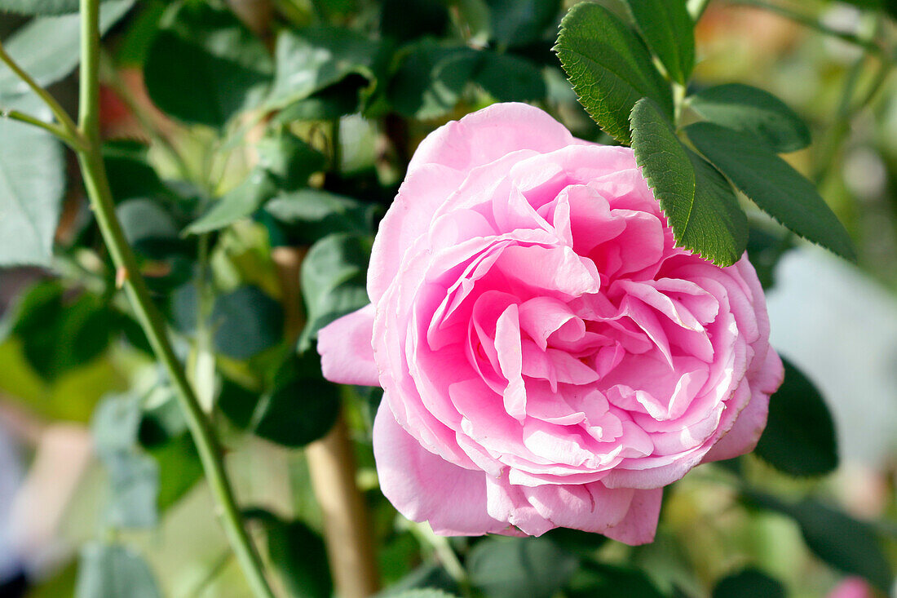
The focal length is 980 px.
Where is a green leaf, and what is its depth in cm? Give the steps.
Location: (771, 185)
Edges: (694, 124), (855, 255)
Apparent size = sqrt((855 - 694)**2 + (255 - 124)**2) = 208 px
Actual size ~ 4.2 cm
Distance from the camera = focal length * actual size / apparent size = 980 * 4.2 / 208 = 19.8 cm
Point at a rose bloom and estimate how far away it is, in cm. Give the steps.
Location: (545, 337)
Edges: (404, 182), (678, 476)
Apparent size = sqrt((678 - 404)**2 + (476 - 182)**2) = 402 px
Actual size ~ 7.4 cm
Distance from the camera = focal length * actual size / apparent size = 980 * 7.4 / 402 = 18.0 cm
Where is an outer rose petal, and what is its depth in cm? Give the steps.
Location: (491, 136)
Edges: (415, 151), (561, 124)
Apparent size = sqrt((561 - 415)**2 + (151 - 124)**2) = 148 px
Actual size ~ 2.7 cm
Distance from the camera = focal length * actual size / apparent size = 980 * 2.7 / 148 = 17.9 cm
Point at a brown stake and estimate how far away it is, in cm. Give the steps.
Location: (333, 467)
Edges: (283, 247), (360, 597)
Apparent size = sqrt((360 - 283)**2 + (597 - 247)**2) = 358 px
Actual size ~ 11.4 cm
Distance from the camera = focal length * actual size / apparent size = 980 * 11.4 / 358 = 31.2 cm
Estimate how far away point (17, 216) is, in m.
0.21
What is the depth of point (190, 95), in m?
0.26
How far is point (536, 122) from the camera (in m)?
0.18
